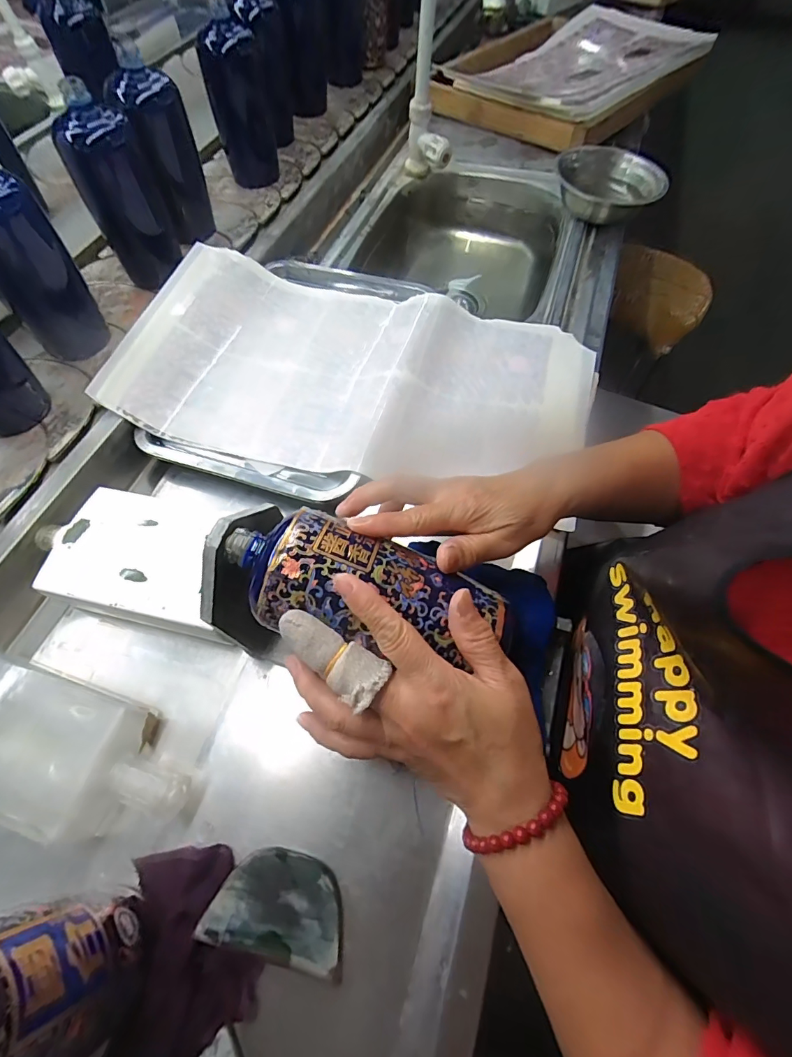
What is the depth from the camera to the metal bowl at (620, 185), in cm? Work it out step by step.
Edges: (560, 185), (669, 185)
Real size parallel to the image plane: about 16.8 cm
Size in the image = 669 - 560 = 109 px
Focal length: about 440 px
Depth = focal length * real size / size in the image = 440 * 16.8 / 109 = 67.8 cm
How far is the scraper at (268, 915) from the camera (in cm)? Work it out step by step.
Edges: (198, 921), (342, 965)
Real size parallel to the image plane: about 9.8 cm
Size in the image = sqrt((342 - 198)^2 + (965 - 921)^2) = 151 px
Depth = focal length * real size / size in the image = 440 * 9.8 / 151 = 28.6 cm
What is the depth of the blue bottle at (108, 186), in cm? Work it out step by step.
Edges: (71, 83), (168, 277)
Real size parallel to the image plane: about 26.2 cm
Size in the image = sqrt((168 - 71)^2 + (277 - 83)^2) = 217 px
Depth = focal length * real size / size in the image = 440 * 26.2 / 217 = 53.1 cm
